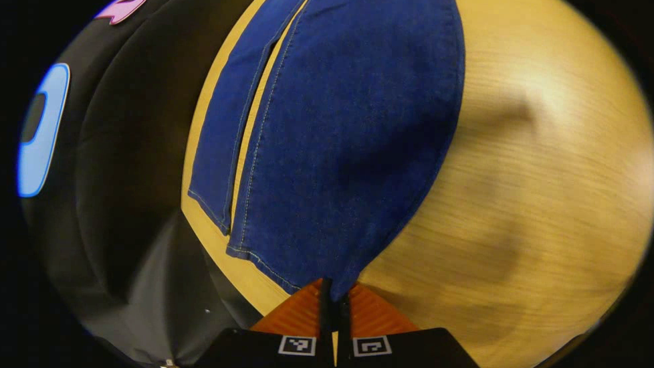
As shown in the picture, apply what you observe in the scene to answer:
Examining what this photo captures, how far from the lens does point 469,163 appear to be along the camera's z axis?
0.08 meters

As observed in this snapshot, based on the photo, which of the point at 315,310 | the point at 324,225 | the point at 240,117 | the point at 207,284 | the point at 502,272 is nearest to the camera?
the point at 502,272

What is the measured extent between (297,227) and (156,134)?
1.563 ft

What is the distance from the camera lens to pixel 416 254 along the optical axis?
0.09 m

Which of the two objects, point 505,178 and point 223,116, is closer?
point 505,178

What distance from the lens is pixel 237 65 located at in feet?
0.83

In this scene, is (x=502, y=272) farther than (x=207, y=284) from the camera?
No

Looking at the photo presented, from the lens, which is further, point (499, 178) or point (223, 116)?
point (223, 116)

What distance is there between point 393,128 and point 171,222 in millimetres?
615

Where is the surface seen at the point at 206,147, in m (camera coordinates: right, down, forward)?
(-0.193, -0.066, 0.300)

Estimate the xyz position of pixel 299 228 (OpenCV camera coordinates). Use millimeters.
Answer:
(-20, 36, 148)

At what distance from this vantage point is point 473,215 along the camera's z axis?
7.6 centimetres

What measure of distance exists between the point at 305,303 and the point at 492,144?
12.4 centimetres

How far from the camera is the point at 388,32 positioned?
0.10 metres

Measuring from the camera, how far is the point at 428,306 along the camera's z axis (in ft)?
0.28

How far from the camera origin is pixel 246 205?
0.625 ft

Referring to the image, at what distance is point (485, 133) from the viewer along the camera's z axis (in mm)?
71

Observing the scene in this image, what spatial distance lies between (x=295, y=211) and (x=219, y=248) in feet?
0.67

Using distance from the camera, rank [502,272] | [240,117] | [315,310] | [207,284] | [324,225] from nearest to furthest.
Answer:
[502,272], [315,310], [324,225], [240,117], [207,284]

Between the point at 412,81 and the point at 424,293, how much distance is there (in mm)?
124

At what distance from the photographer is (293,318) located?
0.259ft

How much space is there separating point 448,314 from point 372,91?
0.469ft

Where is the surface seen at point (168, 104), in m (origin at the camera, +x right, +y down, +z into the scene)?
(-0.386, -0.216, 0.376)
